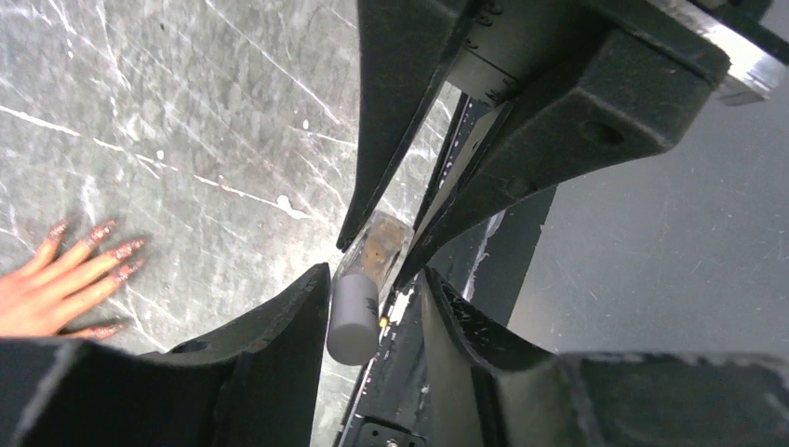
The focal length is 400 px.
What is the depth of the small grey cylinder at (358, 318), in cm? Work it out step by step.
True size ≈ 1.5 cm
Edge pixels: (330, 317), (378, 320)
Apparent size = sqrt((378 - 330)^2 + (320 - 317)^2) = 48 px
Depth = focal length * true size / apparent size = 400 * 1.5 / 48 = 12.5 cm
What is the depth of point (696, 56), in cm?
6.7
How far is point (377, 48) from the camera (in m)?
0.089
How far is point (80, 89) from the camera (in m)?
0.375
